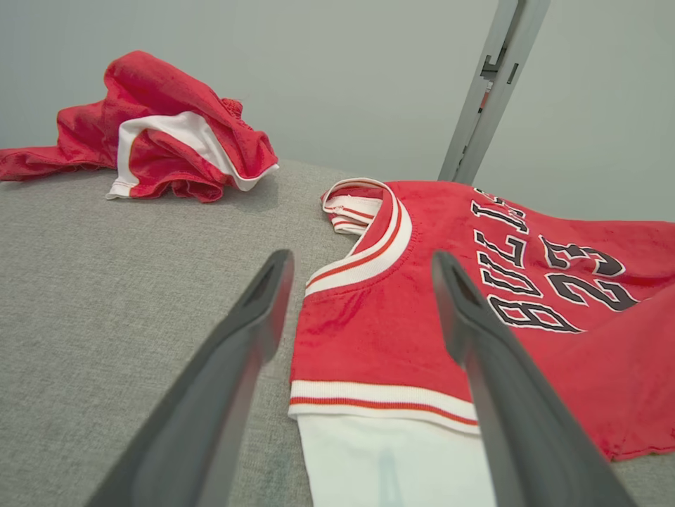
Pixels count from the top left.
Does the spot at pixel [98, 258] fall at a range of less than 100 mm from the camera?
No

By how much does the camera's distance to the spot at pixel [219, 142] exceed its distance to the spot at pixel [358, 367]? In millimeters, please. Digits only.
87

Find which of the spot at pixel [666, 76] and the spot at pixel [259, 305] lies farther from the camera.
spot at pixel [666, 76]

From the camera's point of view, which is nearer: the spot at pixel [457, 159] or the spot at pixel [599, 393]?
spot at pixel [599, 393]

Give me the direct distance from the spot at pixel [599, 393] to the spot at pixel [358, 367]. In millimeters, please. Digits only.
138

Estimate, in the real 3D scene, the distance from the spot at pixel [219, 142] to the spot at pixel [98, 258]. In millimeters, please. Digits only.
123

How far are the spot at pixel [457, 159] and the spot at pixel [259, 305] from each other? In millimeters, please. Digits only.
688

